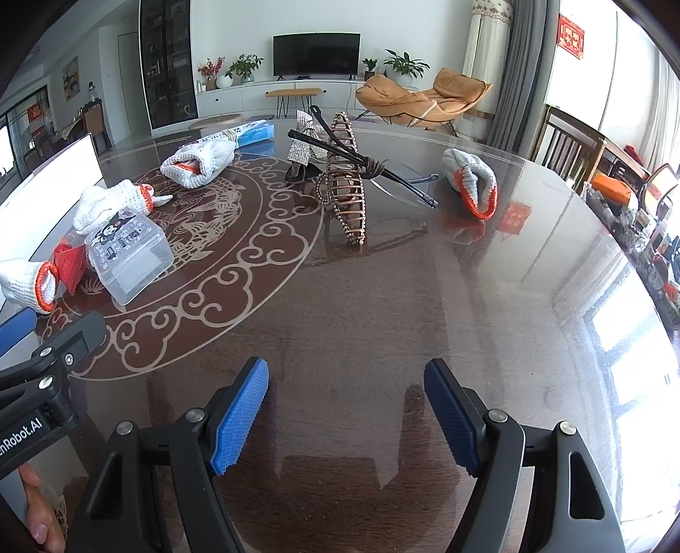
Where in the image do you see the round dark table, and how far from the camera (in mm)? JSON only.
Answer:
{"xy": [425, 320], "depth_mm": 168}

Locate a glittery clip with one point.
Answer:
(301, 146)

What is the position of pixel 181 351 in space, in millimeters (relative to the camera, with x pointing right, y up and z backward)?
(-105, -47, -146)

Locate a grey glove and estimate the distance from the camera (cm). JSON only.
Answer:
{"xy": [473, 182], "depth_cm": 23.9}

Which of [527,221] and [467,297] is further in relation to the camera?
[527,221]

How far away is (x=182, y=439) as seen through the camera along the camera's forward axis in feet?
0.194

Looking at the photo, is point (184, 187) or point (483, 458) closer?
point (483, 458)

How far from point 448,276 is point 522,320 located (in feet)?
0.232

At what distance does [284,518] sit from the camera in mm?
84

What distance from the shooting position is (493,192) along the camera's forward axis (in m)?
0.239

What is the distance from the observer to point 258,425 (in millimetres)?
119

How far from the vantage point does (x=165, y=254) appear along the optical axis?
0.193m

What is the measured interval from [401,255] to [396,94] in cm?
192.0

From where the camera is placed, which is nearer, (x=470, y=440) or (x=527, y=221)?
(x=470, y=440)

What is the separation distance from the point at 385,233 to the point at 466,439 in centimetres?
18.4

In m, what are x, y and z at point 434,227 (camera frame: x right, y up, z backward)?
(0.090, 0.048, -0.239)

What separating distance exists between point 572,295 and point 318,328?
25.8 centimetres

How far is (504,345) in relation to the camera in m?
0.154

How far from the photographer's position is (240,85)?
2086 millimetres

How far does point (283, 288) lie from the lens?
0.604 feet
